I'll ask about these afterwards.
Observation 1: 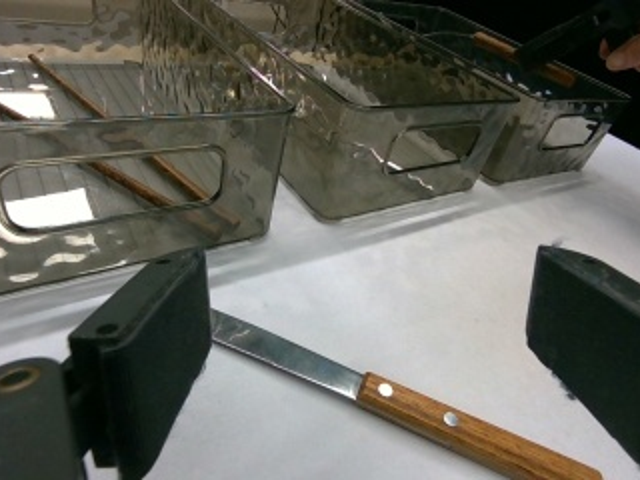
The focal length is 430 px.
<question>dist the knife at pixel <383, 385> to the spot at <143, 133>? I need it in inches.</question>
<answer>Around 5.3 in.</answer>
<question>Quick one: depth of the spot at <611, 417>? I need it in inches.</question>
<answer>Around 2.9 in.</answer>
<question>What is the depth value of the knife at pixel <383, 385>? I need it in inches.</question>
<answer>Around 6.8 in.</answer>
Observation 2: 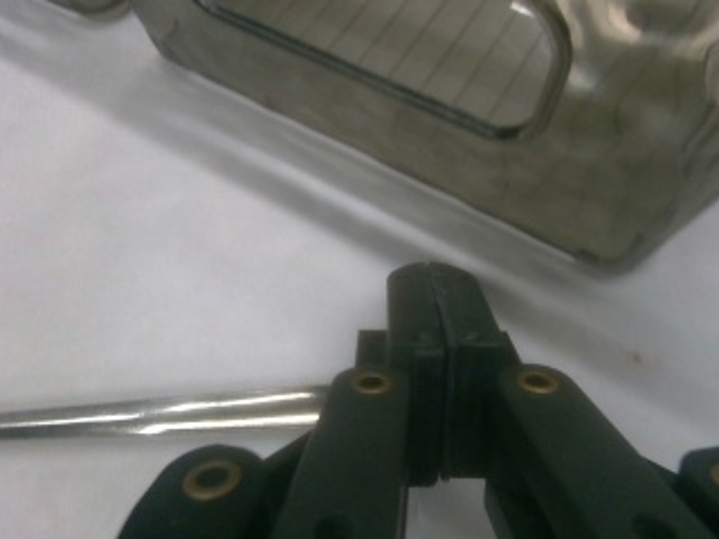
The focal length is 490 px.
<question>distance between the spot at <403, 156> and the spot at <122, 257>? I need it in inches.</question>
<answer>Around 3.0 in.</answer>
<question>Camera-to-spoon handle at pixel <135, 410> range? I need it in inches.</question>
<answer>Around 4.5 in.</answer>
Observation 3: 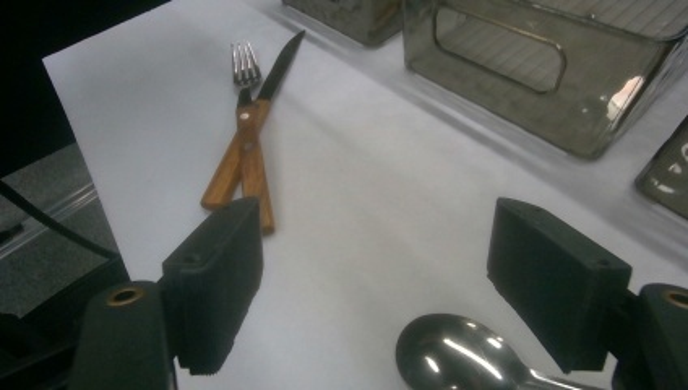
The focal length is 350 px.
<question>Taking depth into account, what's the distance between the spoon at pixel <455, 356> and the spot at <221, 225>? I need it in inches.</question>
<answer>Around 4.9 in.</answer>
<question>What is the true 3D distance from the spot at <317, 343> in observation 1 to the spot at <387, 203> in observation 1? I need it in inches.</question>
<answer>Around 4.9 in.</answer>
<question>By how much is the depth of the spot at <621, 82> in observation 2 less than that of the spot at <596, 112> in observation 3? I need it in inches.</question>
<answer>4.2 in.</answer>
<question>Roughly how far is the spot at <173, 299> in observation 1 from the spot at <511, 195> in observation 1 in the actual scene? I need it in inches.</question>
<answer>Around 13.0 in.</answer>
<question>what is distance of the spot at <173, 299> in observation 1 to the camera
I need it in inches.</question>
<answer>Around 3.1 in.</answer>
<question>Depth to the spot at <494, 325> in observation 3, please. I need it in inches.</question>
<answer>Around 6.4 in.</answer>
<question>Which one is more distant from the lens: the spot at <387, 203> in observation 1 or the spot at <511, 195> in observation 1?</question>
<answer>The spot at <511, 195> in observation 1.</answer>
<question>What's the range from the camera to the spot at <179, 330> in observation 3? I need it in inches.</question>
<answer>Around 2.6 in.</answer>
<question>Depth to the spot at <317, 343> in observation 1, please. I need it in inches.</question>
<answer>Around 7.6 in.</answer>
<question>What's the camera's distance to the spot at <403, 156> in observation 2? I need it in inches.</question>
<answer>Around 4.7 in.</answer>
